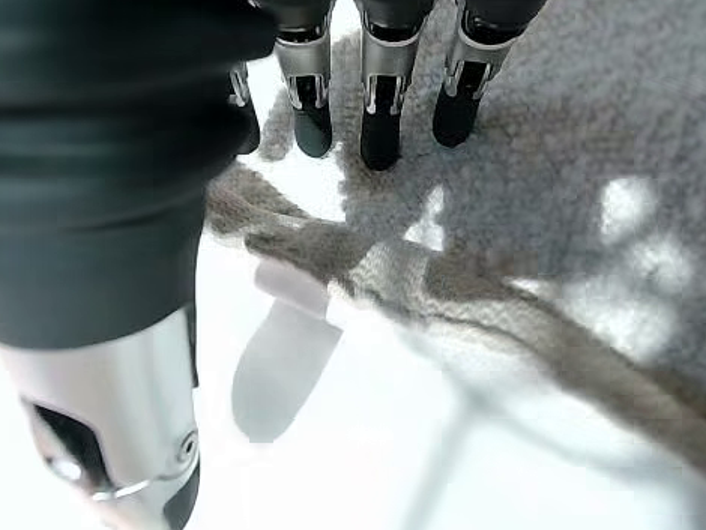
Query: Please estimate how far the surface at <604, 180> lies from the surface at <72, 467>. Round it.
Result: roughly 8 inches
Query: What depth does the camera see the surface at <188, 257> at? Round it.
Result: roughly 3 inches
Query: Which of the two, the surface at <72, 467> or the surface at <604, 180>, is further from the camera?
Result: the surface at <604, 180>
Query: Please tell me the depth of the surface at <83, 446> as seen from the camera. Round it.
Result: roughly 4 inches
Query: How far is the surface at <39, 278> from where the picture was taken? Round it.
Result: roughly 3 inches
